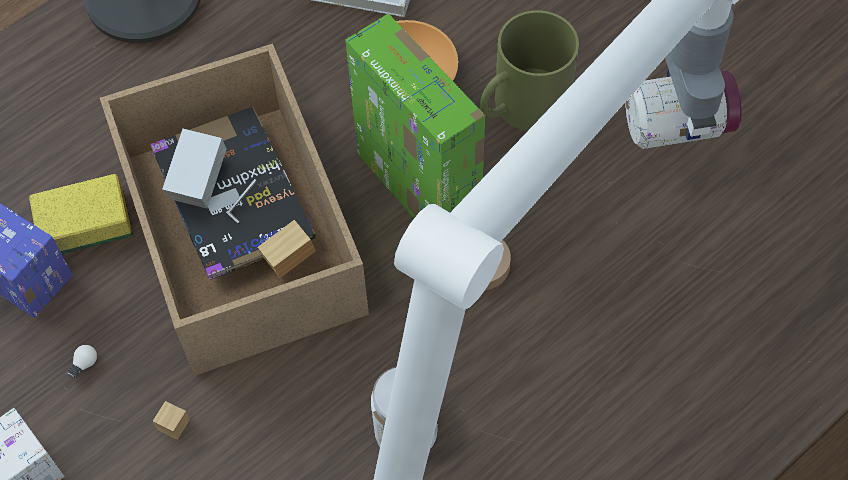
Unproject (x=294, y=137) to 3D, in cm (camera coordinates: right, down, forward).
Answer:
(-14.9, -11.8, 158.4)

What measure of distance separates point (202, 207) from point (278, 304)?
0.543ft

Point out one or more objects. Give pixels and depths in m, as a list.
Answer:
- book (234, 177): 1.528 m
- mug (532, 53): 1.640 m

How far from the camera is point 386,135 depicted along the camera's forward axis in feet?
4.878

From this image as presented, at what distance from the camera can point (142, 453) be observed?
1444 millimetres

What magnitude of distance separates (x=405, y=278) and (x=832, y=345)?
0.470 m

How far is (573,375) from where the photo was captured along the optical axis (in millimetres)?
1478

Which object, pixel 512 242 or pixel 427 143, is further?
pixel 512 242

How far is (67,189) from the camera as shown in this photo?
5.109ft

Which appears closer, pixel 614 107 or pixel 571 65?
pixel 614 107

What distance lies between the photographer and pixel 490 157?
161.2 cm

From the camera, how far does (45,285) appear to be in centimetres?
150.5

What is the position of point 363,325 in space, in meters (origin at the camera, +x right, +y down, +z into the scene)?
(-0.066, 0.094, 1.510)

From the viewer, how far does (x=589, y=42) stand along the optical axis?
5.542 ft

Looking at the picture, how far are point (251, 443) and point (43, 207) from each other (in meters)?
0.364

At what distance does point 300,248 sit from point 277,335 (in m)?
0.098

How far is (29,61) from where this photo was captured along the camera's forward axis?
5.543 feet
